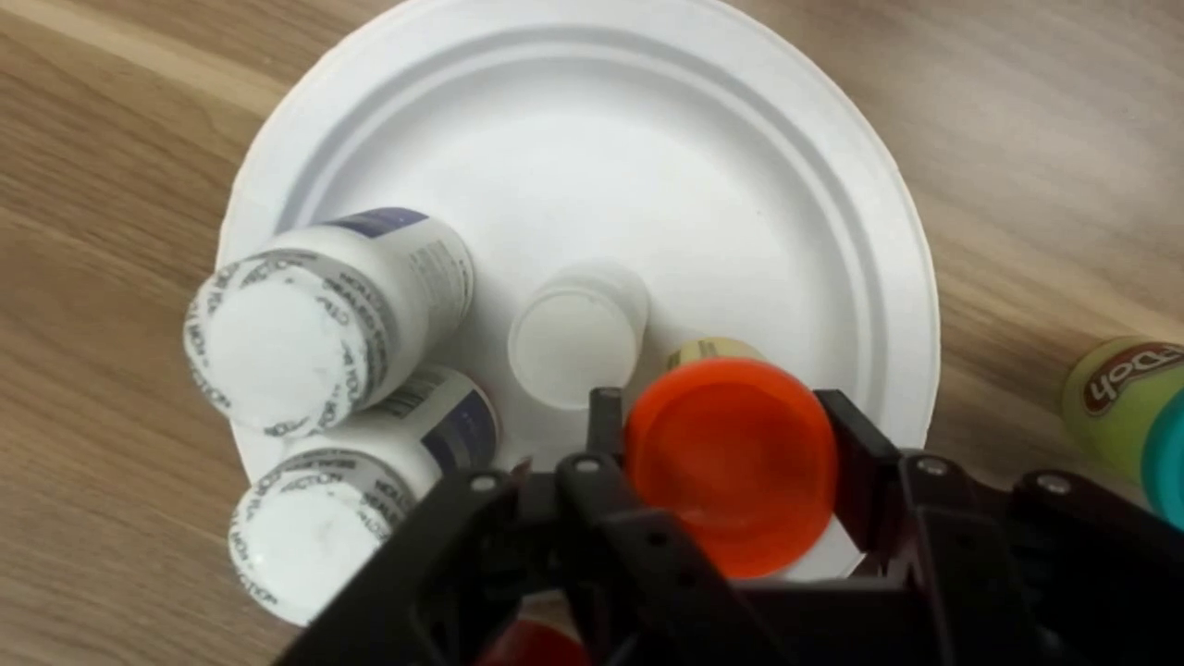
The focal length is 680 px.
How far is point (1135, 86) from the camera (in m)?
0.187
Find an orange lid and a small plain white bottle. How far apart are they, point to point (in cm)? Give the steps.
Orange lid: at (729, 436), depth ≈ 15.3 cm
Small plain white bottle: at (322, 315), depth ≈ 13.8 cm
Gap across the image ≈ 9.0 cm
Depth gap = 15.3 − 13.8 = 1.5 cm
Total distance = √(gap across the image² + depth gap²) = √(9.0² + 1.5²) = 9.1 cm
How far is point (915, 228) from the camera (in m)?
0.184
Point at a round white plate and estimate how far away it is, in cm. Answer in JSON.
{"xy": [606, 128], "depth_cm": 20.2}
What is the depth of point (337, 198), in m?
0.208
